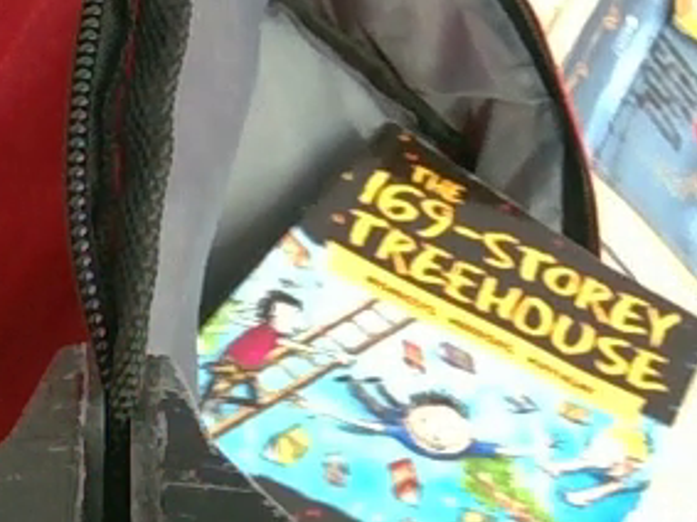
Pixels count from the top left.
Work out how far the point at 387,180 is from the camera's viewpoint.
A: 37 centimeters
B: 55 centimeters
A
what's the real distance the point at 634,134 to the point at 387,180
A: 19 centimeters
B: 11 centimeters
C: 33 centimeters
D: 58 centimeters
A
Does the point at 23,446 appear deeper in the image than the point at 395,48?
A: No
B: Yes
A
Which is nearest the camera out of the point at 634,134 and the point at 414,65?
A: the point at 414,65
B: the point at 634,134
A
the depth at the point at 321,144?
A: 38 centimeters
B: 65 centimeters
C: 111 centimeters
A
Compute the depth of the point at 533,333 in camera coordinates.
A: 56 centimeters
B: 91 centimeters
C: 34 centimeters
C
